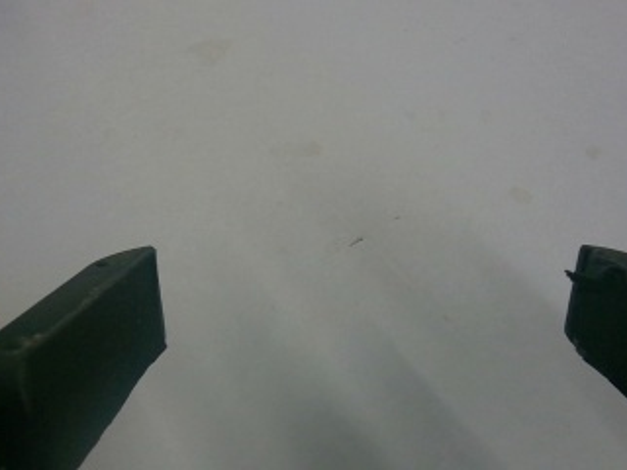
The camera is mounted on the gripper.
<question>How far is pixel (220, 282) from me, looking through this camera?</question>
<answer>164 mm from the camera.</answer>
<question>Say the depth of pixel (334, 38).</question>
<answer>Depth: 237 mm.</answer>
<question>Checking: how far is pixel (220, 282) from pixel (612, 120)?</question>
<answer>Looks like 195 mm.</answer>
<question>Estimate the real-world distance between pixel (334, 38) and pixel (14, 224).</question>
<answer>182 mm or so.</answer>
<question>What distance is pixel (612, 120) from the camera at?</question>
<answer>It's 197 mm away.</answer>
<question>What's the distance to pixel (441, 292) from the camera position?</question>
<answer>Pixel (441, 292) sits about 157 mm away.</answer>
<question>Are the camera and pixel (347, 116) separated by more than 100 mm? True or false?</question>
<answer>True</answer>
